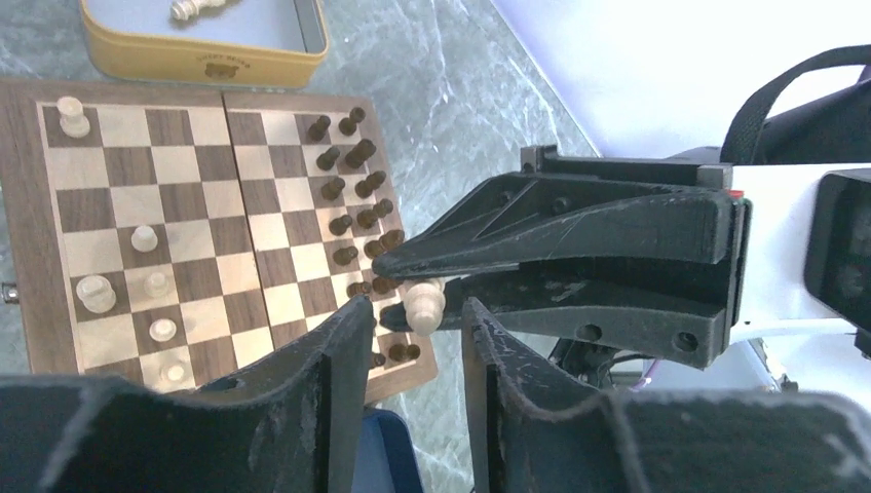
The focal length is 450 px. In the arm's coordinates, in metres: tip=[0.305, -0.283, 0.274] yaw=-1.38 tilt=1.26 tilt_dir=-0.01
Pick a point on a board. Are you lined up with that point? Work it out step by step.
Board: at (189, 164)
Spot straight below the gripper: (401, 306)
Error right in the image ≈ -0.073 m
Error up in the image ≈ 0.139 m
Image right, in the arm's axes = (cos(yaw), sin(yaw)) = (cos(-1.38), sin(-1.38)) = (0.190, -0.982)
Image up, in the arm's axes = (-sin(yaw), cos(yaw)) = (0.982, 0.190)
Move = error right × image right + error up × image up = -0.073 × (0.190, -0.982) + 0.139 × (0.982, 0.190) = (0.123, 0.098) m
Target = tip + move = (0.305, -0.283) + (0.123, 0.098) = (0.428, -0.185) m
Distance to move = √(0.123² + 0.098²) = 0.157 m
Lined up (within 0.02 m)? 0.157 ≥ 0.02, so no
